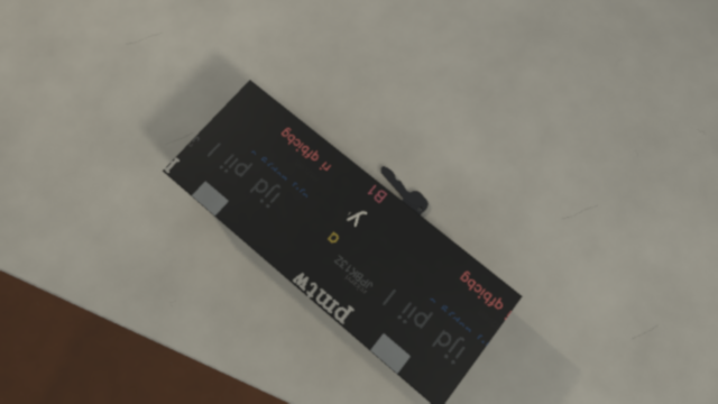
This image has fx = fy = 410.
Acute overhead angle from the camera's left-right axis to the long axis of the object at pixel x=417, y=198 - 50 degrees
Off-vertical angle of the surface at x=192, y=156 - 90 degrees
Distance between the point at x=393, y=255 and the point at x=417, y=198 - 3.0 inches
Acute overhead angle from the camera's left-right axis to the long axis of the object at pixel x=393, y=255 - 40 degrees
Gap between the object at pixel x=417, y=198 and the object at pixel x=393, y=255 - 0.3 inches
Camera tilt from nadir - 12 degrees
